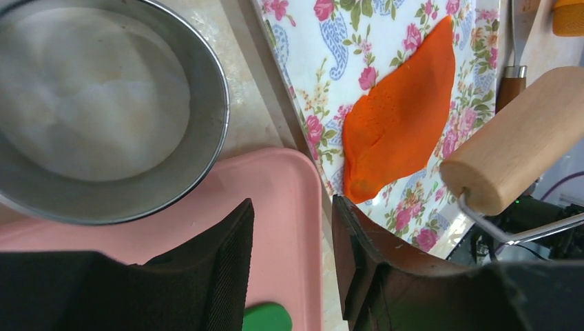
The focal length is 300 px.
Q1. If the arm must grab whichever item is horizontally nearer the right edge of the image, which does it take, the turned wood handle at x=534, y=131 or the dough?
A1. the turned wood handle

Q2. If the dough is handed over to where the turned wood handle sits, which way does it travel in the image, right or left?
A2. right

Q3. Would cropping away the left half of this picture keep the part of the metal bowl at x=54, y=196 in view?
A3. no

